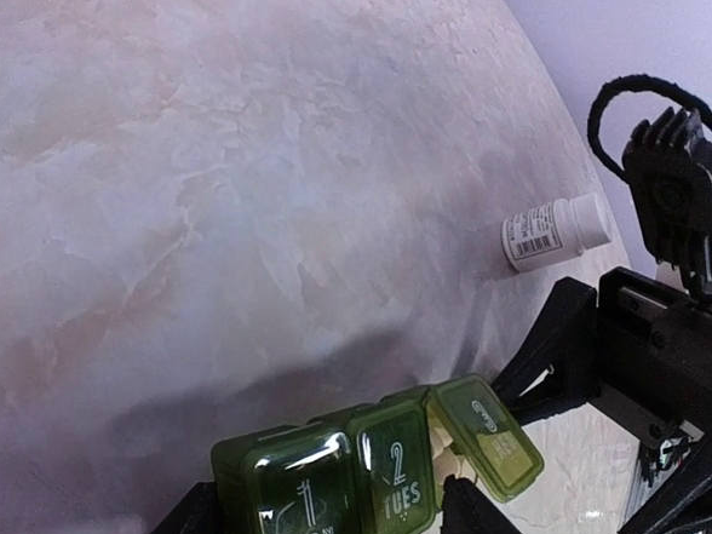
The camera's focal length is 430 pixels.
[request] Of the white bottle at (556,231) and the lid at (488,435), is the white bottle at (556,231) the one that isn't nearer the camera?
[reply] yes
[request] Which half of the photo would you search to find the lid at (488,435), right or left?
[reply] right
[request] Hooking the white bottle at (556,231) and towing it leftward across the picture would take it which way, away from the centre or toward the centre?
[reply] toward the centre
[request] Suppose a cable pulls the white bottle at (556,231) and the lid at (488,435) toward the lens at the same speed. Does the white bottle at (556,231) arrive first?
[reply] no
